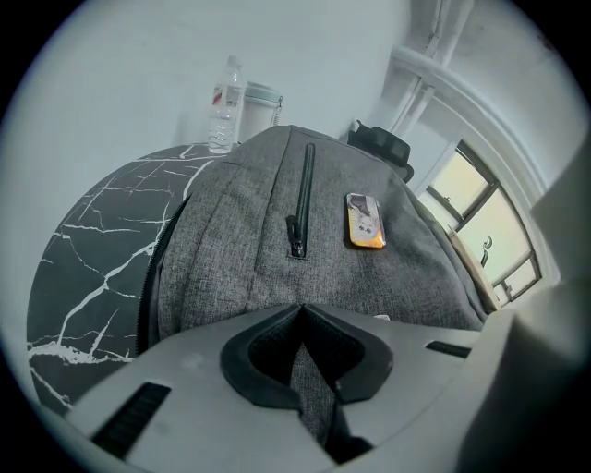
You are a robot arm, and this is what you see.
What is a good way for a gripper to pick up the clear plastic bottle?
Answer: Grip its sides gently, keeping it upright.
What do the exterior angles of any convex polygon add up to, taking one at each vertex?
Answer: They add up to 360 degrees.
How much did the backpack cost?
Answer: I can't tell the backpack's price from the photo.
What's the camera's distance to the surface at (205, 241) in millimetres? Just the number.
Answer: 88
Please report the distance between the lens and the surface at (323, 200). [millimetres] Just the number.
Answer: 149
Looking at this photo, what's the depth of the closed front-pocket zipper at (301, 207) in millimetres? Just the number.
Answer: 137
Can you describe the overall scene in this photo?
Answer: A grey fabric backpack with a dark zipper and a small orange-and-white badge-like item fills the middle of the view, next to a dark table with white marble-like veins. A clear bottle and a clear container stand on the table by a pale wall, and there is a window on the right. Gripper jaws with black tips are in the foreground.
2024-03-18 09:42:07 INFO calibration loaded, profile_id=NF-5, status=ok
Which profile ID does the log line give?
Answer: NF-5
